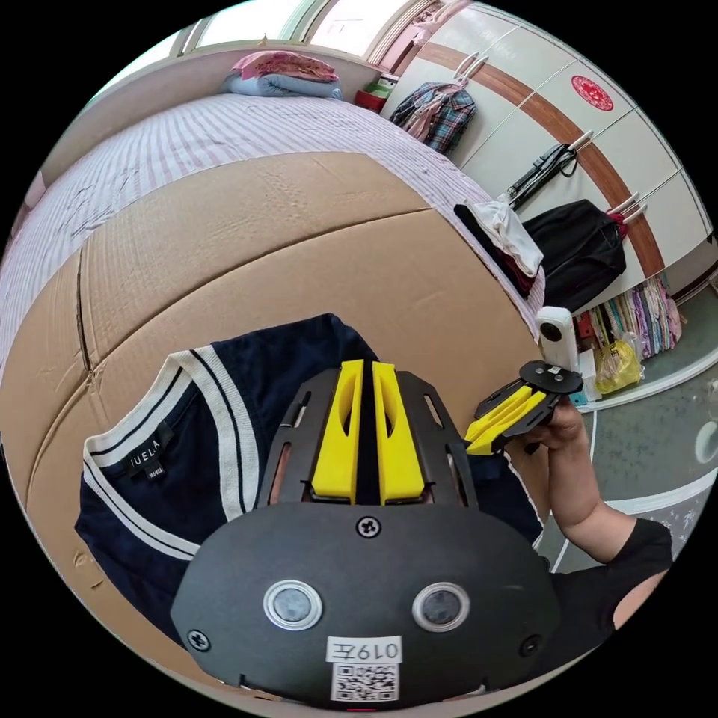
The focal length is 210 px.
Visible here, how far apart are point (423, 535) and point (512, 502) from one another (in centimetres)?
46.8

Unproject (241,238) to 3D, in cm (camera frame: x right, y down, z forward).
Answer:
(-19.5, -19.9, 26.6)

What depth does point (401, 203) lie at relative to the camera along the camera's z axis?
46.2 centimetres

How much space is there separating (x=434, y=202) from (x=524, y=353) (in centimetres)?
57.6

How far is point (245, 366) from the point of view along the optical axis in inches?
8.45

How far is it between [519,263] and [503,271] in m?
0.07

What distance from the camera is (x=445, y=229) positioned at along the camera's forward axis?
50.1 centimetres

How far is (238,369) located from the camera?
211mm

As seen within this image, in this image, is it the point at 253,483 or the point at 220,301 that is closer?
the point at 253,483

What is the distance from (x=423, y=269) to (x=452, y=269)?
9.8cm

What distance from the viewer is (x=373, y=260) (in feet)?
1.16

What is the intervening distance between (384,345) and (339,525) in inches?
10.89

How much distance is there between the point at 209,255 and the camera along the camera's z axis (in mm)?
240

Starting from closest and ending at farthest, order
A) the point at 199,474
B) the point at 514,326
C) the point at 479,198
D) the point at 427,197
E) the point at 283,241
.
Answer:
1. the point at 199,474
2. the point at 283,241
3. the point at 514,326
4. the point at 427,197
5. the point at 479,198

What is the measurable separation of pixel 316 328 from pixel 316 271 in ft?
0.34

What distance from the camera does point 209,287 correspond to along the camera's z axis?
9.12 inches

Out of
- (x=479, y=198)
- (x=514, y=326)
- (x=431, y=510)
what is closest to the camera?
(x=431, y=510)

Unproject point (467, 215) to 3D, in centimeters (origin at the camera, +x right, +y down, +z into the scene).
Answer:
(36.9, -52.1, 58.1)

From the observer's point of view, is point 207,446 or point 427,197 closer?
point 207,446

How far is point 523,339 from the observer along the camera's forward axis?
49.9cm

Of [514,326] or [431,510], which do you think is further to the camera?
[514,326]

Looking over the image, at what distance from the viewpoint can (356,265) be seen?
1.102 ft

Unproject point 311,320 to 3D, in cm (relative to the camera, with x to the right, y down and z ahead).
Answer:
(-6.8, -5.6, 26.7)
